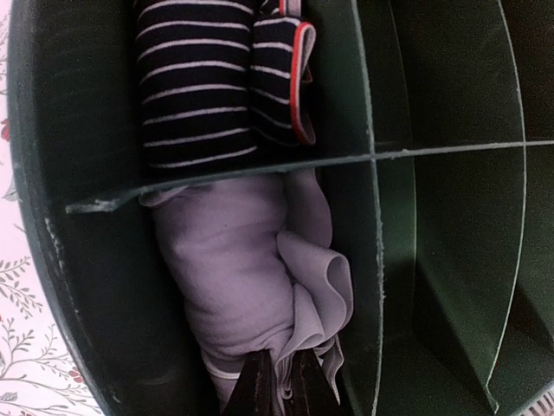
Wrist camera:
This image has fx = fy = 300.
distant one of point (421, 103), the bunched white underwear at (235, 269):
point (421, 103)
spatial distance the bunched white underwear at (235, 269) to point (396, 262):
10.0 cm
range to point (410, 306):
15.1 cm
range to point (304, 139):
7.9 cm
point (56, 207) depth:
4.0 cm
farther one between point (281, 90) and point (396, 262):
point (396, 262)
